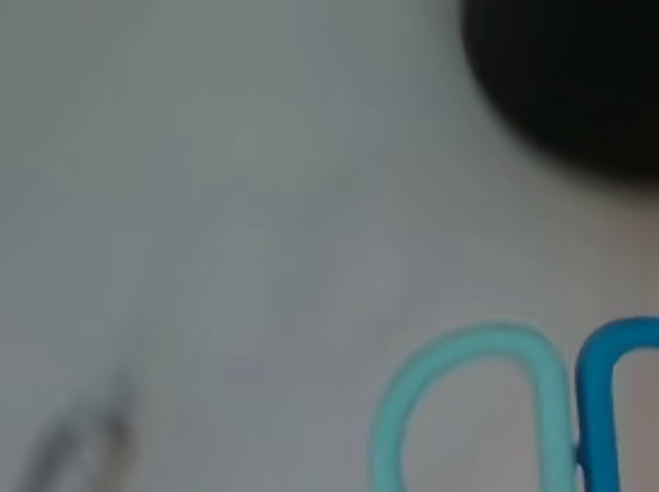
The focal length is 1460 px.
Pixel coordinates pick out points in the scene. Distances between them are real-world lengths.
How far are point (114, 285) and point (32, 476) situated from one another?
4.5 centimetres

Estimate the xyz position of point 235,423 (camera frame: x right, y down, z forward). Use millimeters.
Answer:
(-20, 38, 315)

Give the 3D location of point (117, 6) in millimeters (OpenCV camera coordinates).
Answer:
(-51, -58, 350)

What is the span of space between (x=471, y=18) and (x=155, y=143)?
3.08 inches

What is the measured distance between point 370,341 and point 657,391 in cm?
6.1

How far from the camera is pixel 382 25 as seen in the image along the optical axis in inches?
13.67

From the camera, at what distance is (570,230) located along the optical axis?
0.329 meters

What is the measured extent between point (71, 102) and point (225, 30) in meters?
0.041

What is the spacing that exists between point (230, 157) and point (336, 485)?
0.079 metres

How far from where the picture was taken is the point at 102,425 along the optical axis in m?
0.315

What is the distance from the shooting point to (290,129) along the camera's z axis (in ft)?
1.111

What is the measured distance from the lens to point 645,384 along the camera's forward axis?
0.317 m

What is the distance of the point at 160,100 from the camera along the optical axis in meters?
0.342

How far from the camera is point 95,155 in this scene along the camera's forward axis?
337 millimetres

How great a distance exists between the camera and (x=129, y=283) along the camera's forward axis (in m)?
0.326

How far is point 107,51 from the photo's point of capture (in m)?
0.346

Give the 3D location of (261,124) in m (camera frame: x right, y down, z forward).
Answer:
(-0.016, -0.028, 0.339)

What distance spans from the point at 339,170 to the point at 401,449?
0.216 ft
